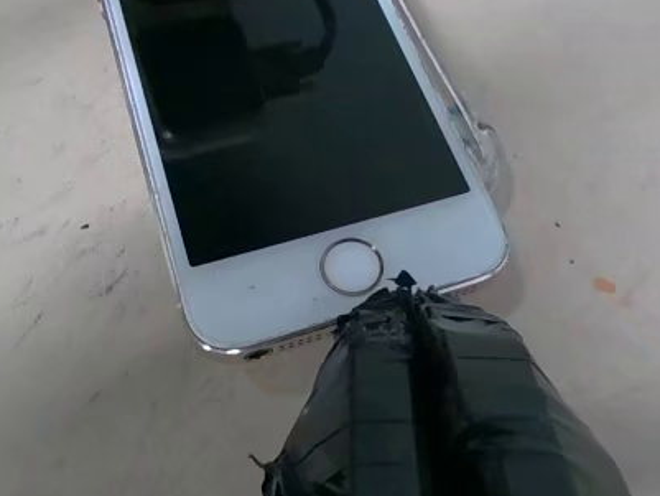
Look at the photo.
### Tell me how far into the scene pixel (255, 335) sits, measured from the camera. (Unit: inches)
Somewhere near 4.6 inches.

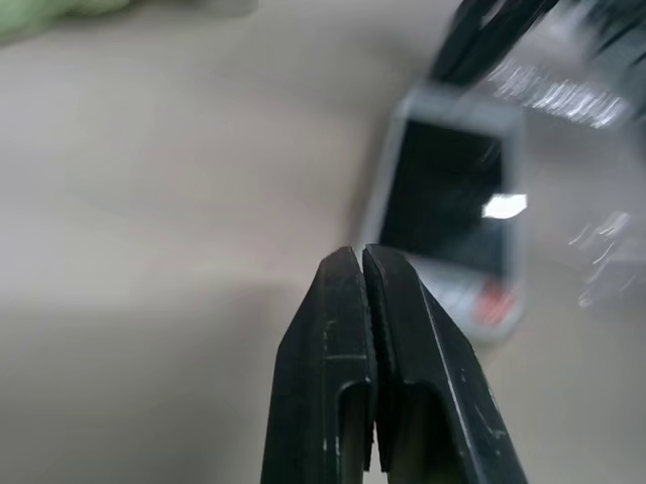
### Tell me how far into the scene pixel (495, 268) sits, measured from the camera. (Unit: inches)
Somewhere near 6.4 inches.

